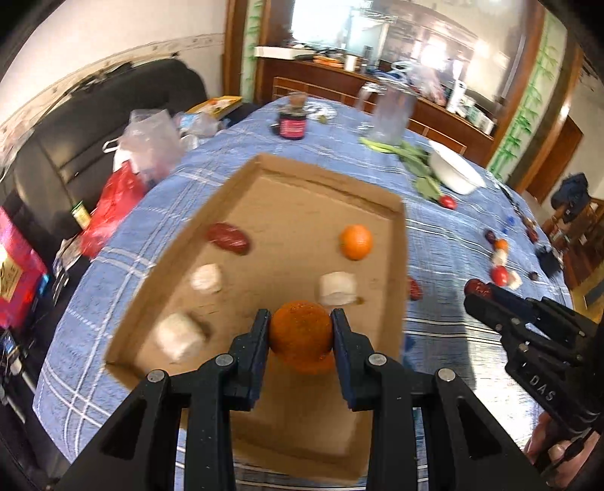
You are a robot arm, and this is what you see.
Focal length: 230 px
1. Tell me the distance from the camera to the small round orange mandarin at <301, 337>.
97 mm, roughly.
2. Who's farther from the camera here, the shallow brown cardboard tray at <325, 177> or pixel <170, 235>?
The shallow brown cardboard tray at <325, 177> is the more distant one.
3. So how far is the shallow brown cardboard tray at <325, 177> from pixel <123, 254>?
259 mm or so.
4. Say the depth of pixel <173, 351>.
The depth is 140 mm.
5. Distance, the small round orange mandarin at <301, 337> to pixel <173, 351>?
Somewhere around 108 mm.
